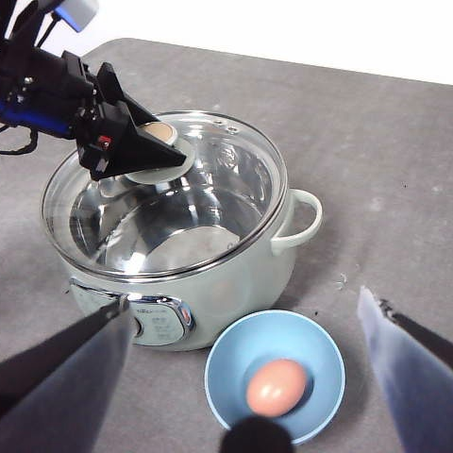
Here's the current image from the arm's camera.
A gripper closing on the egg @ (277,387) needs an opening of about 59 mm.
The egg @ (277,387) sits 374 mm from the camera.
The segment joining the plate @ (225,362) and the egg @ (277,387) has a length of 55 mm.
